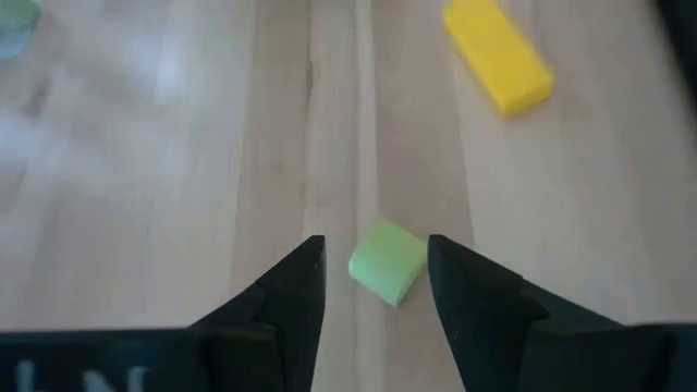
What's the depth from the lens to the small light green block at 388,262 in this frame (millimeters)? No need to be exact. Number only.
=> 180
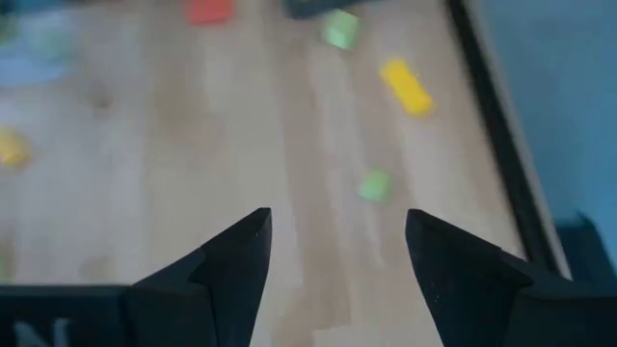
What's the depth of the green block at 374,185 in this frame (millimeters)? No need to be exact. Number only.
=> 363
